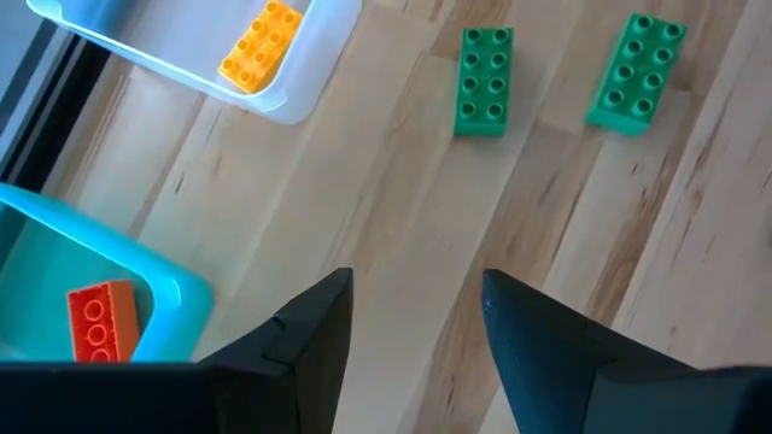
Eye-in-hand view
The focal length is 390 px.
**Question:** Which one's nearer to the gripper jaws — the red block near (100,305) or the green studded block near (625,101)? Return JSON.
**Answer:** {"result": "green studded block"}

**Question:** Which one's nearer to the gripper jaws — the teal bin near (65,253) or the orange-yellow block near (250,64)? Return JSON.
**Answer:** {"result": "orange-yellow block"}

